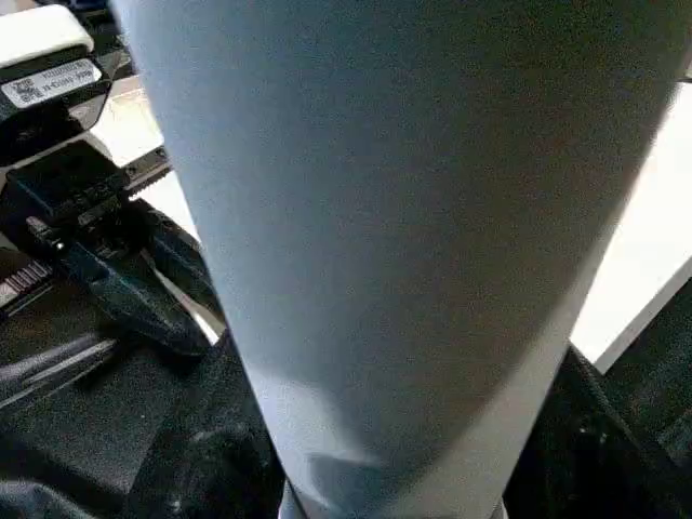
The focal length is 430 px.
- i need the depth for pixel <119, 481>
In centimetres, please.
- 16.2 cm
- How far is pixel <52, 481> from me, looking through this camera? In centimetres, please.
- 16.5 cm
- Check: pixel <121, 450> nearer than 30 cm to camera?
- Yes
